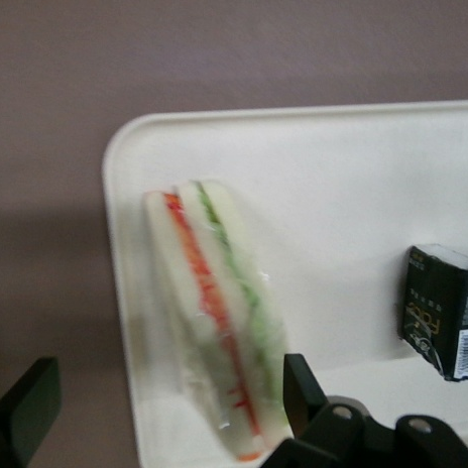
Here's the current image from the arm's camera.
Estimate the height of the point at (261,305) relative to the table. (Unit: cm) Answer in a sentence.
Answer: Relative to the table, the height of the point at (261,305) is 8.1 cm.
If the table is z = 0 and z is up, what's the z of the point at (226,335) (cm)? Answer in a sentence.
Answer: Measured up from the table, the point at (226,335) is at 8.8 cm.
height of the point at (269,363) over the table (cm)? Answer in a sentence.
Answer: Measured up from the table, the point at (269,363) is at 9.1 cm.
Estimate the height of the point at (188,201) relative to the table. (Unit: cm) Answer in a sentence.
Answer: Measured up from the table, the point at (188,201) is at 2.1 cm.
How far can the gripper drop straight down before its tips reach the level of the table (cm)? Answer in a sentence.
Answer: The fingertips are 10.1 cm off the table.
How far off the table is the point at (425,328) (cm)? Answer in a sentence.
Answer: Measured up from the table, the point at (425,328) is at 3.1 cm.
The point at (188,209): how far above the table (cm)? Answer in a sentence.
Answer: The point at (188,209) is 2.8 cm above the table.
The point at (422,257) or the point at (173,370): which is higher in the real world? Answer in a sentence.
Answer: Of the point at (422,257) and the point at (173,370), the point at (422,257) is higher.
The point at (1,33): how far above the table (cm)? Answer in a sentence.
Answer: Measured up from the table, the point at (1,33) is at 0.0 cm.
